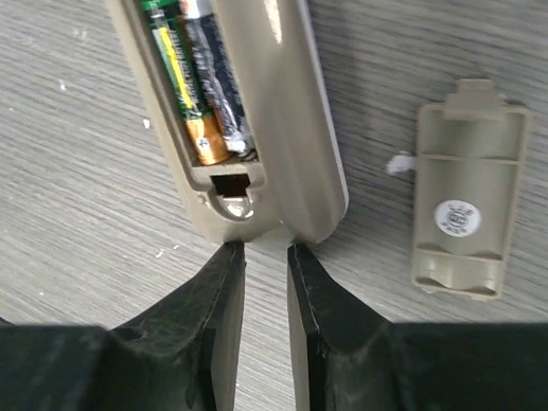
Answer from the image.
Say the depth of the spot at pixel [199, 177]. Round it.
I'd estimate 13 centimeters.
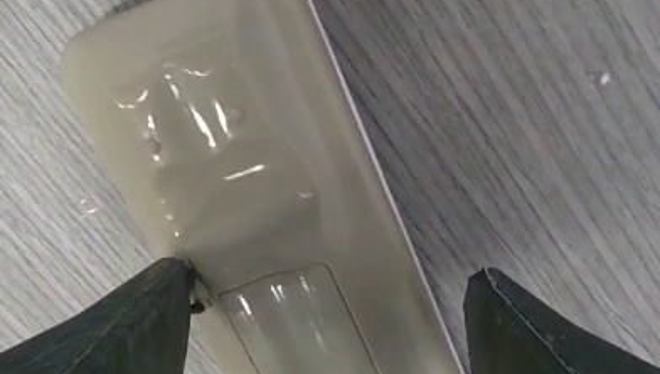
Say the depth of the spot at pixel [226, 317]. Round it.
I'd estimate 15 centimeters.
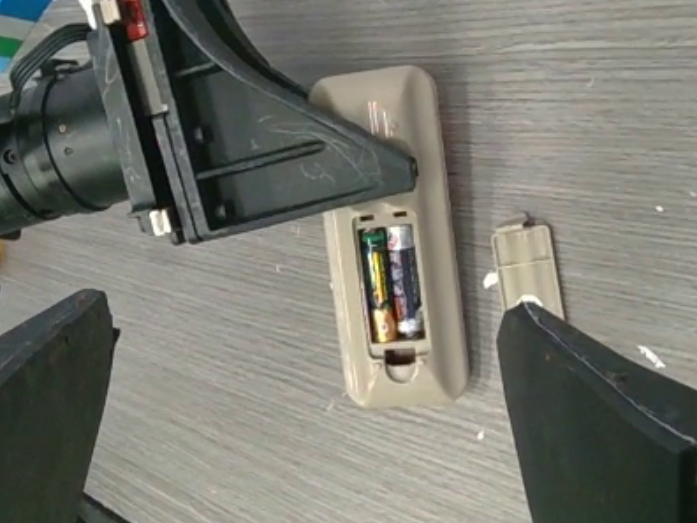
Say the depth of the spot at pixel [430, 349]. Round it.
I'd estimate 30 centimeters.
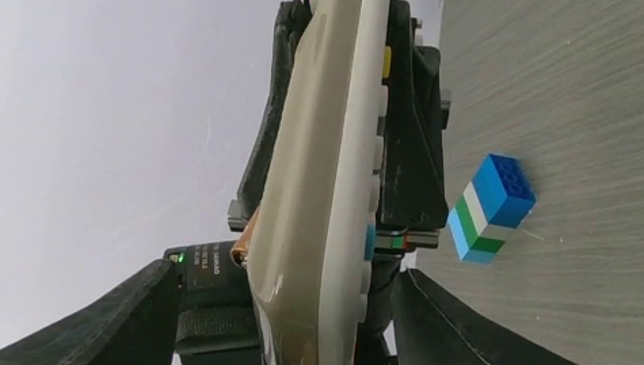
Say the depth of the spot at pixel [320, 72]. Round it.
I'd estimate 12 centimeters.
